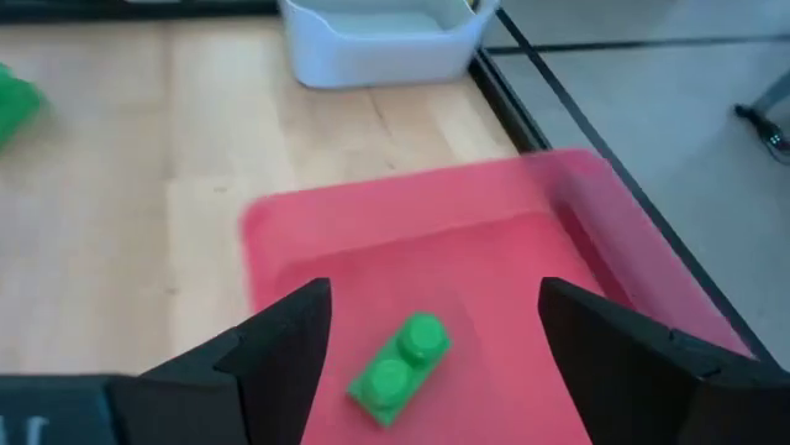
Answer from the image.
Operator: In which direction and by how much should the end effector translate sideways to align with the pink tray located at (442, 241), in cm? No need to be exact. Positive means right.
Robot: 2
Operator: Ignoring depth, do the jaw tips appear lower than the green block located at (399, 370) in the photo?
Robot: No.
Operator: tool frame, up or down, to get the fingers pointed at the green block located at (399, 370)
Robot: down
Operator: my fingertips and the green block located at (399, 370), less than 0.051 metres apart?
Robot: No.
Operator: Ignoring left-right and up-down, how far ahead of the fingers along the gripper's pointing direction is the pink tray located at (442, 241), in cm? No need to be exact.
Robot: 17
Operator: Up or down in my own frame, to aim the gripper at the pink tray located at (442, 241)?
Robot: down
